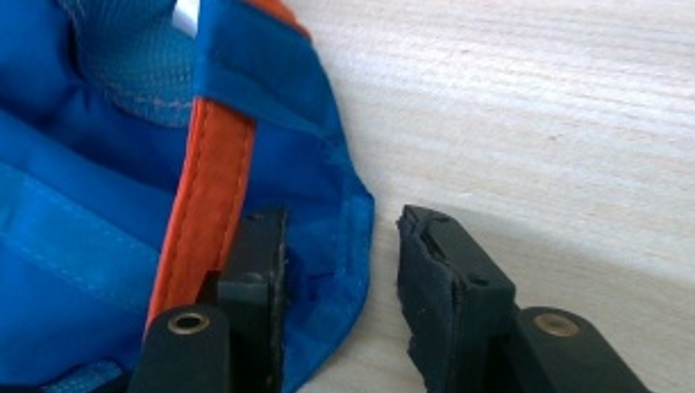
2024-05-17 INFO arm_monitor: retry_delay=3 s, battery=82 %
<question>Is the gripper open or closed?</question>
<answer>The gripper is open, with a clear gap between its two fingers.</answer>
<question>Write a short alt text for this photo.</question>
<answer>Black gripper fingers beside blue and orange fabric on a light wooden surface.</answer>
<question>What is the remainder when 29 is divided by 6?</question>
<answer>The remainder is 5.</answer>
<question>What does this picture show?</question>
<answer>Two black gripper fingers are positioned over a pale wood-grain surface, next to a blue fabric item with an orange strip.</answer>
<question>what is distance between the surface at [414, 44] and the blue rim fabric at pixel [335, 237]
[cm] Tell me briefly.</question>
<answer>Roughly 5.7 cm.</answer>
<question>Where along the depth axis is the surface at [630, 278], counting from the camera? [cm] Answer in a sentence.</question>
<answer>I'd estimate 10.8 cm.</answer>
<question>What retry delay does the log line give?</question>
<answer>The retry delay is 3 s.</answer>
<question>Which one is more in the foreground, the blue rim fabric at pixel [335, 237] or the surface at [164, 350]? Answer in a sentence.</question>
<answer>The surface at [164, 350] is nearer the lens.</answer>
